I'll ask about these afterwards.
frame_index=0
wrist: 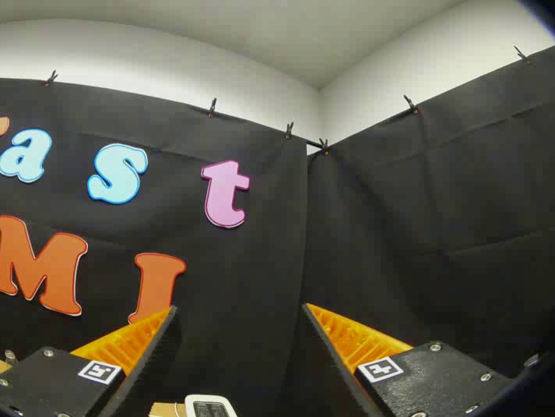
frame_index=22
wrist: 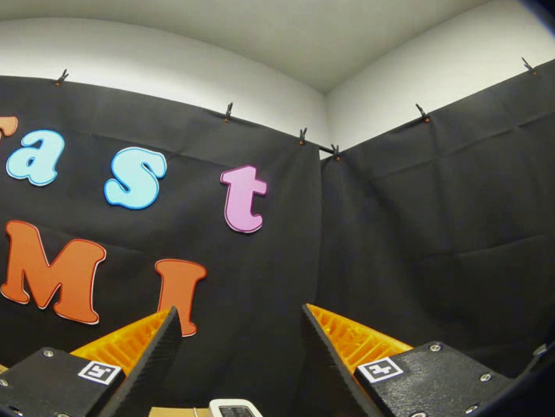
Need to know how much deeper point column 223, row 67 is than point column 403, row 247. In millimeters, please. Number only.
1068
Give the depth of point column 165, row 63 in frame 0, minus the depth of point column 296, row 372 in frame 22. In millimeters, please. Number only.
701
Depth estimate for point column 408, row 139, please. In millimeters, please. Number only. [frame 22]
787
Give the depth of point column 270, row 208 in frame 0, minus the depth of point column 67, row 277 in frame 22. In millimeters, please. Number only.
445
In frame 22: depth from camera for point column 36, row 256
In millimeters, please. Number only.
442
